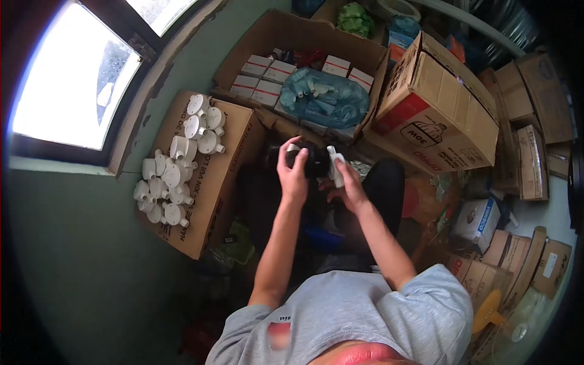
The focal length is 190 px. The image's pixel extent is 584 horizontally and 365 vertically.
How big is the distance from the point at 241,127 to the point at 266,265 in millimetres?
365

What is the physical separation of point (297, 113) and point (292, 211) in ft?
1.575

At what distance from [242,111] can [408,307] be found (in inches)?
22.60

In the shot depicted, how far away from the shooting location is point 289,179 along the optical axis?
0.420m

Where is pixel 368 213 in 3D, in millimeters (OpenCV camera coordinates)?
(171, 66, 427)

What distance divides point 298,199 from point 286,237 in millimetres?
95

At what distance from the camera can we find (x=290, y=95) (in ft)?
2.333

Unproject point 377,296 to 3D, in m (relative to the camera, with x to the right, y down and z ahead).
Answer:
(0.139, 0.193, 0.264)

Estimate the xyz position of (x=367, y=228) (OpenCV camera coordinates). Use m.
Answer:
(0.174, 0.107, 0.435)

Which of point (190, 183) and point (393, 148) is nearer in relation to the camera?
point (190, 183)

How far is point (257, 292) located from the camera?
38.3 centimetres

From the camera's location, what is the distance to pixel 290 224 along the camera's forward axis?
0.433 meters

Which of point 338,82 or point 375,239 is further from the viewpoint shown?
point 338,82

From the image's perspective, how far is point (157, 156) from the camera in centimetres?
45.6

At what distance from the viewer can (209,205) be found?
0.486 meters

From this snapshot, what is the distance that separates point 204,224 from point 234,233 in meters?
0.610

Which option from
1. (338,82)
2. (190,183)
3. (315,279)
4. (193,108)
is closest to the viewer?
(315,279)

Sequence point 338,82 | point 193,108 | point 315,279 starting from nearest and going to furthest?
1. point 315,279
2. point 193,108
3. point 338,82

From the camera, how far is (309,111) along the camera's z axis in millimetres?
760

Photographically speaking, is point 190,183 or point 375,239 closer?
point 375,239

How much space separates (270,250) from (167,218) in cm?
33.2

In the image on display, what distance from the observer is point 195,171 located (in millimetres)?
495

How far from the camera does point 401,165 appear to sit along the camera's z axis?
0.568 metres
